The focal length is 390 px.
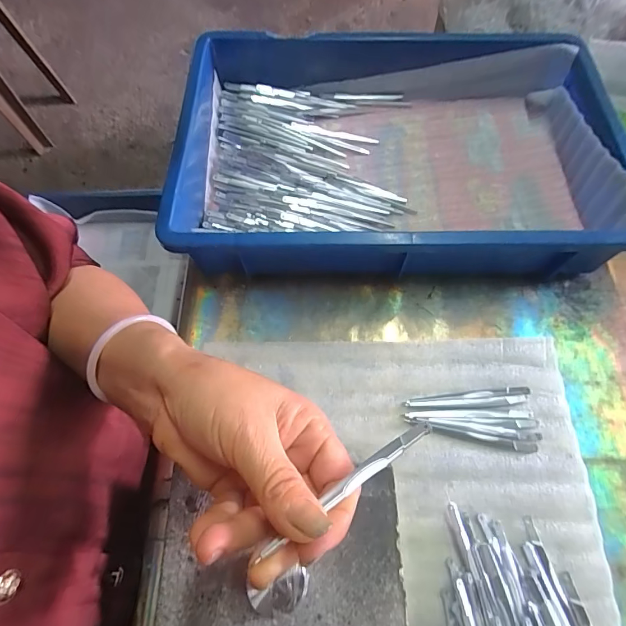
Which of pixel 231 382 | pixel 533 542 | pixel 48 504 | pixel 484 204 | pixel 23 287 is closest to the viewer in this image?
pixel 231 382

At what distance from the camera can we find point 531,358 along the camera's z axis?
352 mm

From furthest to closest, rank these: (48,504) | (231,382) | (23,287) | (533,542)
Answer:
(533,542)
(23,287)
(48,504)
(231,382)

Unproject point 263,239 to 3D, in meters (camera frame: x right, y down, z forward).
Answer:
(-0.040, -0.060, 0.329)

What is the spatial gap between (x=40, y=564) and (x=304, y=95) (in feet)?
1.662

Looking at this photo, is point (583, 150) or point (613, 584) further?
point (583, 150)

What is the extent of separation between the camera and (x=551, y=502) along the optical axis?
11.67 inches

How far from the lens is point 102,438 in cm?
26.9

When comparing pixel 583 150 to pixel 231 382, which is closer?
pixel 231 382

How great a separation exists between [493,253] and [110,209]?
2.344 ft

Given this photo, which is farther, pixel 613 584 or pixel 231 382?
pixel 613 584

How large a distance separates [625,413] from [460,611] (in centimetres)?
21.8

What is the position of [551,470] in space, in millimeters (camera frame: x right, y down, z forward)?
(191, 127, 308)

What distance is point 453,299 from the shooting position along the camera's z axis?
1.270ft

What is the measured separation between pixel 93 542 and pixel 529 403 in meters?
0.344

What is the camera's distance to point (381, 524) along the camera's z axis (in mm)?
248

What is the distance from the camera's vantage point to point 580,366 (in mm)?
353

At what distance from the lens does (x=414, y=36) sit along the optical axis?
17.69 inches

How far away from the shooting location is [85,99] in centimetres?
137.8

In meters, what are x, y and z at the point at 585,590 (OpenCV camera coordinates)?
(0.195, 0.199, 0.271)

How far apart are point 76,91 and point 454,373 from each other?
5.452ft

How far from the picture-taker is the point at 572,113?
16.97 inches

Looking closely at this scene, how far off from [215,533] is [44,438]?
129 millimetres
